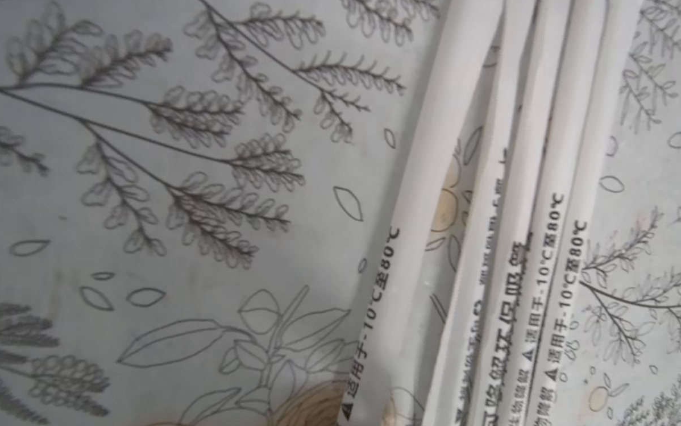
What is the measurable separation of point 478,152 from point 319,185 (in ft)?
0.138

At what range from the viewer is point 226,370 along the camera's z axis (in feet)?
0.286

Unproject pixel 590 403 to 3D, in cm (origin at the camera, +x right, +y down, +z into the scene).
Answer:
(8.6, 6.1, 12.6)

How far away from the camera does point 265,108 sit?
8.3 centimetres

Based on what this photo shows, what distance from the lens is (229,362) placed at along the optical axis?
0.286 feet

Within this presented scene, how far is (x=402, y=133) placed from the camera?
0.303 ft

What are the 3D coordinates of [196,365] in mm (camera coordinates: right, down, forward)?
(-31, 32, 85)

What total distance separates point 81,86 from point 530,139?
3.98 inches

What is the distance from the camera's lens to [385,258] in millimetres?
94

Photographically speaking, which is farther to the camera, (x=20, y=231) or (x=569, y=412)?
(x=569, y=412)

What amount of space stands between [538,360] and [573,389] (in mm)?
20

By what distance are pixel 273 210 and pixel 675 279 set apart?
143 mm

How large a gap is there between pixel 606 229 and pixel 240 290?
0.364 feet

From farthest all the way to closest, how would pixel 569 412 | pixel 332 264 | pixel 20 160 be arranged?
pixel 569 412 → pixel 332 264 → pixel 20 160

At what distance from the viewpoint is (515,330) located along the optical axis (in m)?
0.111

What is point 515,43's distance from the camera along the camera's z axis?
0.315 ft

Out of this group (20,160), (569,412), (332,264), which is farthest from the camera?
(569,412)

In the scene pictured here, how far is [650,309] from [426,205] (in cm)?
10.0

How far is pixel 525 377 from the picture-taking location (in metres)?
0.112

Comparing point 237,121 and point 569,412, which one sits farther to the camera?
point 569,412

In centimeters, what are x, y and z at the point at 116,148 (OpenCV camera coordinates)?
(-4.2, -1.1, 7.6)

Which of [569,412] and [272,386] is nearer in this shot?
[272,386]

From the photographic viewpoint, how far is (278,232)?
8.7 centimetres
